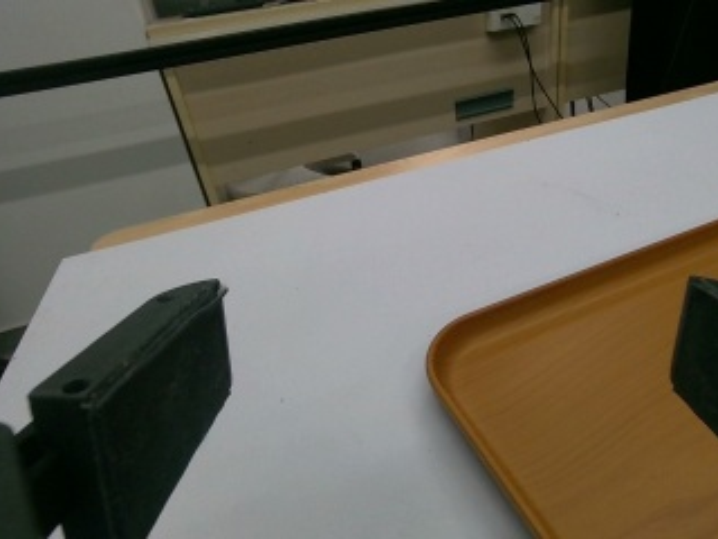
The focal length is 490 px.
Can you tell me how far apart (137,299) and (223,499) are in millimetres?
174

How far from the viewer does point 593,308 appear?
0.224 meters

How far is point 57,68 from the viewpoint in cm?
90.7

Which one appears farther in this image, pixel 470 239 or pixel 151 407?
pixel 470 239

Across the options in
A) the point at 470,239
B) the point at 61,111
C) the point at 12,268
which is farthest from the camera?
the point at 12,268

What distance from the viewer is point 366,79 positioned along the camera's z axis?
4.496 ft

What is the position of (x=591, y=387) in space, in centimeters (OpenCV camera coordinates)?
(9.1, 4.6, 18.4)

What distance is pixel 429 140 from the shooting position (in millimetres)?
1690

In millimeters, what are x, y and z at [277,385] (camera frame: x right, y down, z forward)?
(-36, 52, 222)

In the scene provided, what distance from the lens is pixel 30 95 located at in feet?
3.776

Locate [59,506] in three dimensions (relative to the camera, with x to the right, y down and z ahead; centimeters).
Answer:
(-3.6, 2.8, 6.1)

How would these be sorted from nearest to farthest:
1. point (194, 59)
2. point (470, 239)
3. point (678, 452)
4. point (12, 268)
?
1. point (678, 452)
2. point (470, 239)
3. point (194, 59)
4. point (12, 268)

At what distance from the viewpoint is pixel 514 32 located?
1411 mm

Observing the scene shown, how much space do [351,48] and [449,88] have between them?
327mm

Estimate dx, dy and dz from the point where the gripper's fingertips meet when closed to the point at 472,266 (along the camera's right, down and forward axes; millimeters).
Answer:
(48, -9, 168)

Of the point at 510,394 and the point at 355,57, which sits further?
the point at 355,57

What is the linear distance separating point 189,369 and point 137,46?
1.299 m

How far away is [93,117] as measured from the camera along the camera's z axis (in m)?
1.202

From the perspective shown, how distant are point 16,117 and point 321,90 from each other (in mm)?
715

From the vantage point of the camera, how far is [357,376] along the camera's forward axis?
21.7 centimetres

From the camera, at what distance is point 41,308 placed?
0.320 m

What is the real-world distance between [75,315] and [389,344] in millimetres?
199

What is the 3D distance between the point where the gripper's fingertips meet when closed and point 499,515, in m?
0.084

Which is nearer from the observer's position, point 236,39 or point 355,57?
point 236,39

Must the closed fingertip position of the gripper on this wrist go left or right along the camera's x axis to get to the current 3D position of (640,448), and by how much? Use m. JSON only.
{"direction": "right", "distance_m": 0.077}

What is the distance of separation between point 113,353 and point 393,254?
0.244 meters

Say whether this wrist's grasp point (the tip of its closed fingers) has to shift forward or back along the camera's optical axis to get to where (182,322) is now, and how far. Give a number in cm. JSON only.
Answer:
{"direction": "back", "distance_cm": 3.2}
